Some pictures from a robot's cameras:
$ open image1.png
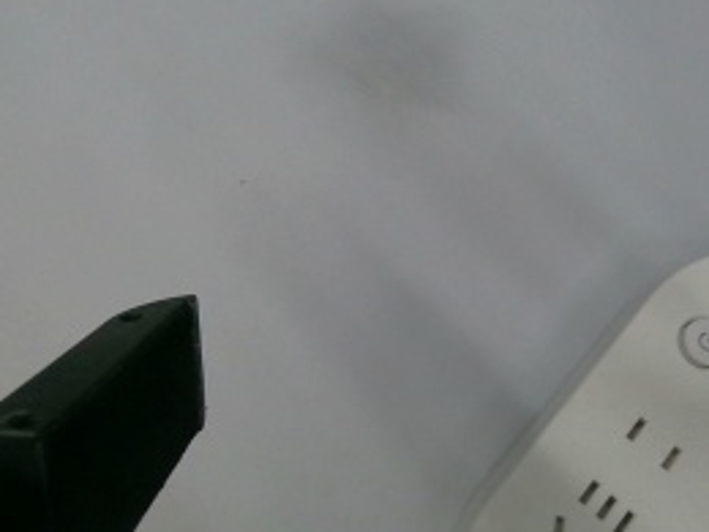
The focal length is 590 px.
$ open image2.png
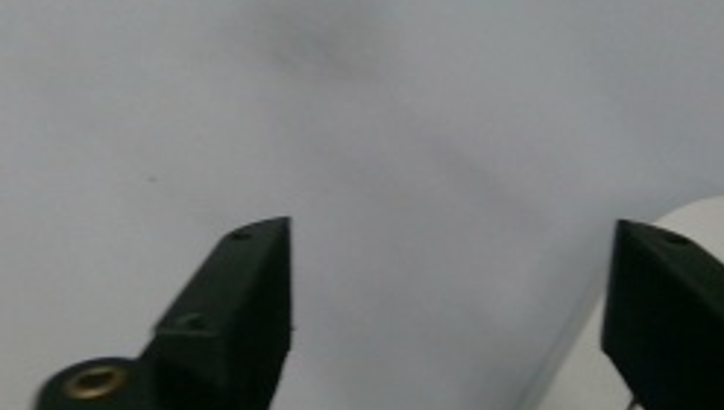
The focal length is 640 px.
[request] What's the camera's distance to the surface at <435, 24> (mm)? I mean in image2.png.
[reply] 249 millimetres
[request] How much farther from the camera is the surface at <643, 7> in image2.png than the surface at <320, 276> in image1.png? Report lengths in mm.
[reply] 34 millimetres
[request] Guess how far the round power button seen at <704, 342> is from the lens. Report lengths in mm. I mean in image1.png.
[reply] 176 millimetres
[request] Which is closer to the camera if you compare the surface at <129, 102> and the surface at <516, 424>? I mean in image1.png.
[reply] the surface at <516, 424>
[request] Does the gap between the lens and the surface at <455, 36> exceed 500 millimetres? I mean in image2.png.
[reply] no
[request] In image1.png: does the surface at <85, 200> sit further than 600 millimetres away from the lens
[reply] no
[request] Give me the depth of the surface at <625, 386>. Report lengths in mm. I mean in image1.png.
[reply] 174 millimetres
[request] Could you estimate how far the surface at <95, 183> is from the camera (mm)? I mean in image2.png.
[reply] 218 millimetres
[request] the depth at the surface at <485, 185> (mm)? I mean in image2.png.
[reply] 220 millimetres
